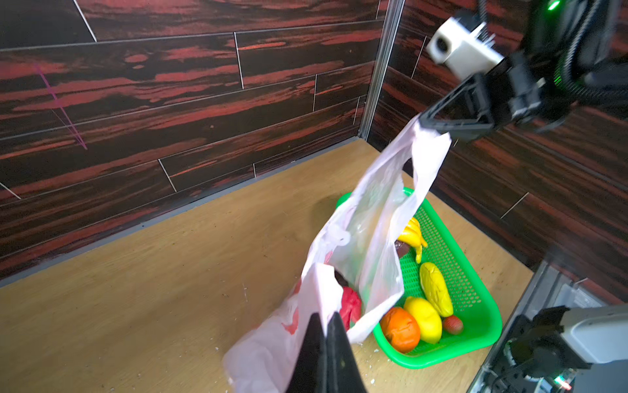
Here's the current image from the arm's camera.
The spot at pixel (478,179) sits 675 mm from the camera.
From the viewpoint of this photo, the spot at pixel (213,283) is 504 mm away.
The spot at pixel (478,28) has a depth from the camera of 270 mm.
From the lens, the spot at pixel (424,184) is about 253 mm away.
